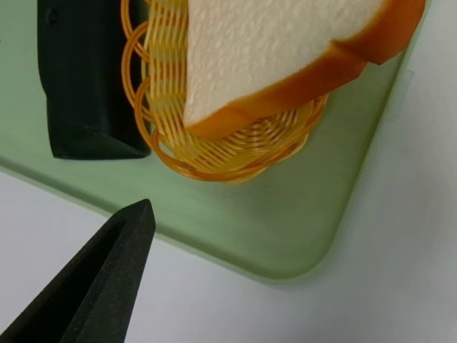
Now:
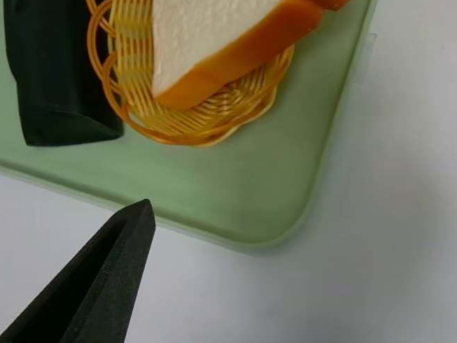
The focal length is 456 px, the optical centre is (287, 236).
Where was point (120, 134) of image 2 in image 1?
[146, 155]
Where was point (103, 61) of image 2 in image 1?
[136, 89]
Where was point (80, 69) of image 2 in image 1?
[111, 92]
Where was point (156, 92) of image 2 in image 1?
[187, 122]
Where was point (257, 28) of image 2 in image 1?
[297, 76]
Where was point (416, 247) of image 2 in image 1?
[440, 296]
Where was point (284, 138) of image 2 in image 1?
[312, 173]
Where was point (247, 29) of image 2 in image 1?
[286, 76]
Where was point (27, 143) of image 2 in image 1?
[54, 155]
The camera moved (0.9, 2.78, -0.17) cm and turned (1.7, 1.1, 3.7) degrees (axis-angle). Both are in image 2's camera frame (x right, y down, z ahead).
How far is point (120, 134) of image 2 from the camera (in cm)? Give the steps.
Match in image 1: (146, 155)
Lens distortion: small
Without the rotation = (146, 155) rotated by (-1.7, -1.1, -3.7) degrees = (132, 178)
Disparity in y = 178 - 134 = 44 px
Pixels from centre = 178 - 236 = -58 px
Depth = (focal length · move down - pixels from centre · move ahead) / disparity = (456 · 2.78 - (-58) · (-0.17)) / 44 = (1267.68 - 9.86) / 44 = 1257.82 / 44 = 28.6 cm
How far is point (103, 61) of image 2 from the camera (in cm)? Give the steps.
Match in image 1: (136, 89)
Lens distortion: small
Without the rotation = (136, 89) rotated by (-1.7, -1.1, -3.7) degrees = (119, 113)
Disparity in y = 113 - 61 = 52 px
Pixels from centre = 113 - 236 = -123 px
Depth = (focal length · move down - pixels from centre · move ahead) / disparity = (456 · 2.78 - (-123) · (-0.17)) / 52 = (1267.68 - 20.91) / 52 = 1246.77 / 52 = 24.0 cm
